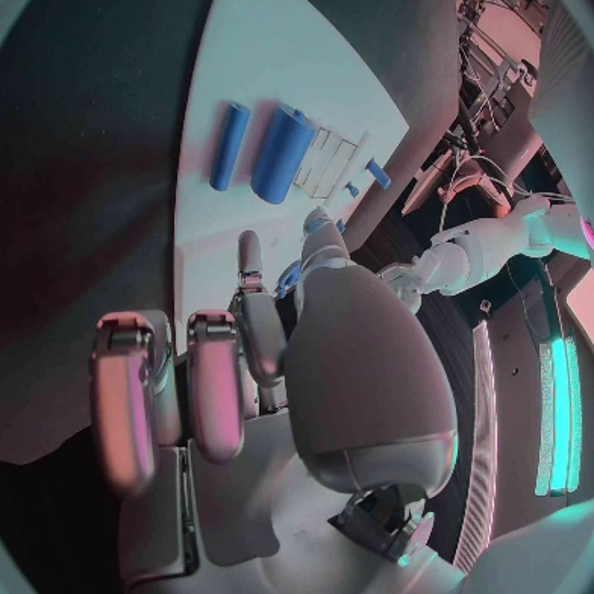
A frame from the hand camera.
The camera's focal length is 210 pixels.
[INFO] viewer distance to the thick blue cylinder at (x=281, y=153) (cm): 13.3
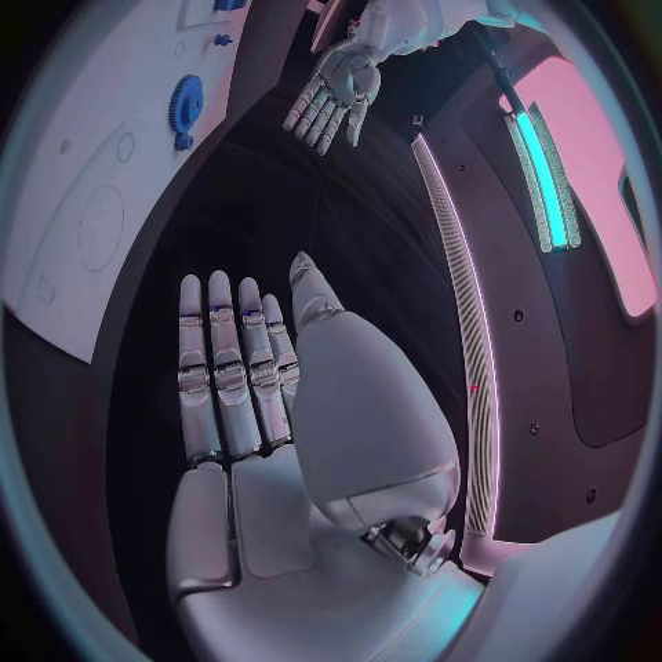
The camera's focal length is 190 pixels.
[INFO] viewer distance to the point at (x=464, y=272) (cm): 142.9
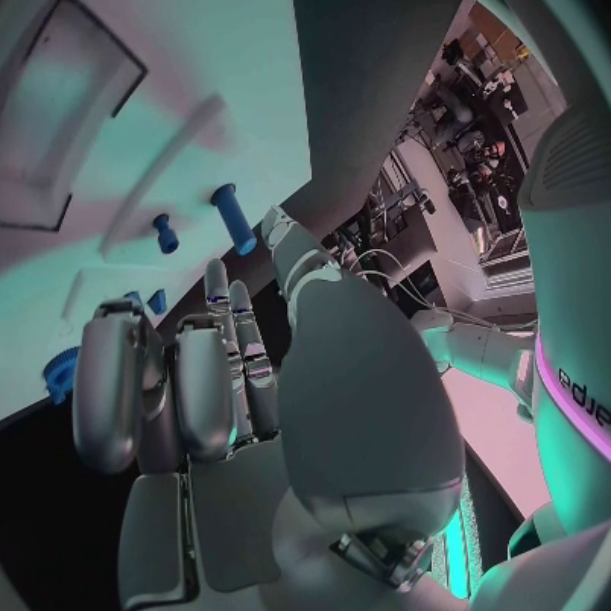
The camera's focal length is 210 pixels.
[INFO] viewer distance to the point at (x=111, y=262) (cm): 10.4
